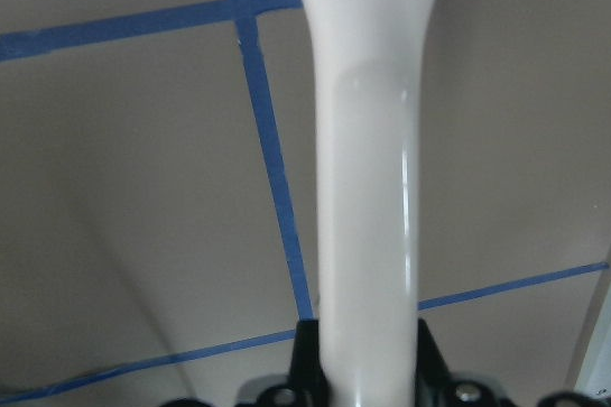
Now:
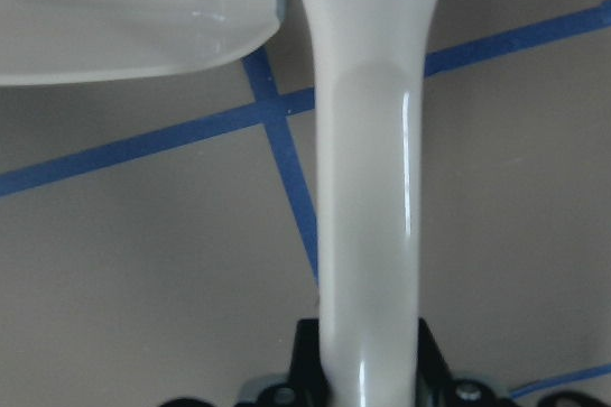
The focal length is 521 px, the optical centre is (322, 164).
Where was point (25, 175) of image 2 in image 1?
out of view
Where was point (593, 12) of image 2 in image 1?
[5, 43]
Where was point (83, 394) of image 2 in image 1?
out of view
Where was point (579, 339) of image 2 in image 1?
[153, 328]
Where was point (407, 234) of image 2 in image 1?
moved
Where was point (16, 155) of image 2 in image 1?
out of view
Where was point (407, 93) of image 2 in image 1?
moved
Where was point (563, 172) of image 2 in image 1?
[52, 183]
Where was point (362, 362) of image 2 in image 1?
moved
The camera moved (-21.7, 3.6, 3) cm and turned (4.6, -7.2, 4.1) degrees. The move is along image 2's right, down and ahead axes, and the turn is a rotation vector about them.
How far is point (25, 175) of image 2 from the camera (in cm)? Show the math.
Match in image 1: out of view, so can't triangulate
Depth by eye ~ 21.5 cm
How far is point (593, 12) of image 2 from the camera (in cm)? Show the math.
Match in image 1: (5, 43)
Lens distortion: small
With the camera's turn undone = (5, 43) rotated by (-4.6, 7.2, -4.1) degrees = (86, 112)
Shift in x = 86 - 593 = -507 px
Pixels from centre = 86 - 322 = -236 px
Depth = (focal length * move right - pixels from centre * move ahead) / shift = (521 * (-21.7) - (-236) * 3) / (-507) = (-11305.7 - (-708)) / (-507) = -10597.7 / (-507) = 20.9 cm
